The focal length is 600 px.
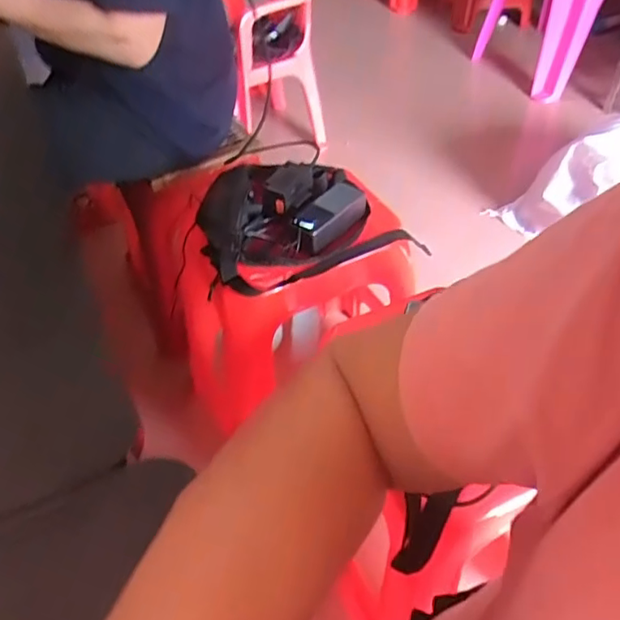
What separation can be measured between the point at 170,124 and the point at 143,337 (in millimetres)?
559

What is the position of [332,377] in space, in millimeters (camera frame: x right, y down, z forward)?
(12, 38, 330)

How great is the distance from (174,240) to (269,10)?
82.3 cm

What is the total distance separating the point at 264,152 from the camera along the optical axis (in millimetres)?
1054

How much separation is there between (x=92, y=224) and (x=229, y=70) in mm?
693

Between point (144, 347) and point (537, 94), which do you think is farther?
point (537, 94)

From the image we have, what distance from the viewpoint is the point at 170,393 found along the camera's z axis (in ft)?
4.43

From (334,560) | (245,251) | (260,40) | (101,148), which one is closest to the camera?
(334,560)

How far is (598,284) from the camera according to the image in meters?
0.21

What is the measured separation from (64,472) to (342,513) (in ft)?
0.90

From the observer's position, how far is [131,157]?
3.521ft

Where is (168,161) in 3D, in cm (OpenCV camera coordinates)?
(-25.3, -26.6, 106.4)

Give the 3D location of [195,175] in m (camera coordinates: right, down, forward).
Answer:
(-0.212, -0.250, 1.109)

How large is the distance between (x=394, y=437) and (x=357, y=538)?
0.06 metres

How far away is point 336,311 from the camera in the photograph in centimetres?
141.5

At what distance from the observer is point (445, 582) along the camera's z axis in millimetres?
654

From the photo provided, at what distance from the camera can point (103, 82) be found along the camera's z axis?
2.948 ft

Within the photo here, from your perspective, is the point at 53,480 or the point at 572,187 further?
the point at 572,187

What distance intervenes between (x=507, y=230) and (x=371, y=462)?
4.858 feet

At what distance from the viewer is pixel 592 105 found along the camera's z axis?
7.082 ft

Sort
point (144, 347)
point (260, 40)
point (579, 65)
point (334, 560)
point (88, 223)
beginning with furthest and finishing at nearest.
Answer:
point (579, 65)
point (260, 40)
point (88, 223)
point (144, 347)
point (334, 560)

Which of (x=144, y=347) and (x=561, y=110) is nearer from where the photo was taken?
(x=144, y=347)

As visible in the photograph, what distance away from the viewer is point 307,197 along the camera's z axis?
2.994 ft
